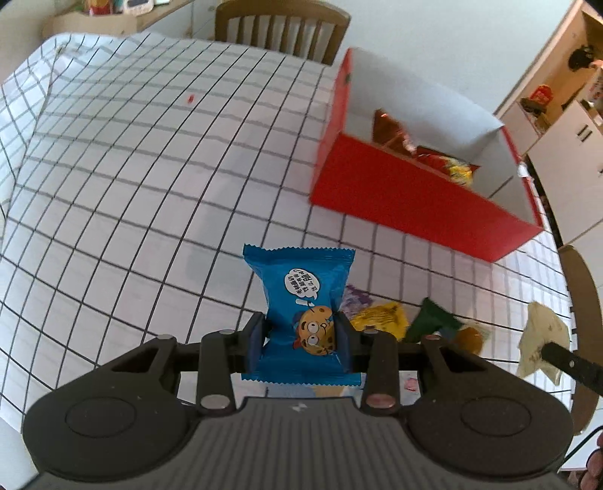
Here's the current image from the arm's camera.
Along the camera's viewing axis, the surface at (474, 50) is 0.757m out.
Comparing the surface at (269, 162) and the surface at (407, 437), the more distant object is the surface at (269, 162).
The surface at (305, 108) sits 0.382m from the camera.
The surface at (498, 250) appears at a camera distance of 0.302m.
